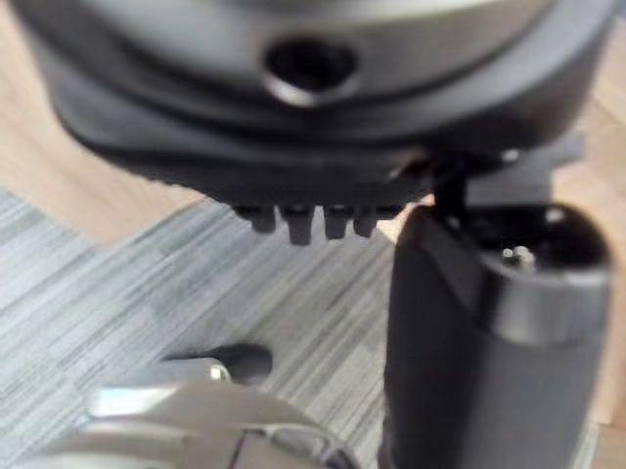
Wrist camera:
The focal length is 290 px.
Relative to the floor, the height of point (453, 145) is 529 mm.
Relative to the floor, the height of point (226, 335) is 0 mm.
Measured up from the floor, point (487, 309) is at 520 mm.
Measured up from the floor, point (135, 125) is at 519 mm.
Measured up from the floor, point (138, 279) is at 0 mm.
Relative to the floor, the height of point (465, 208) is 522 mm.
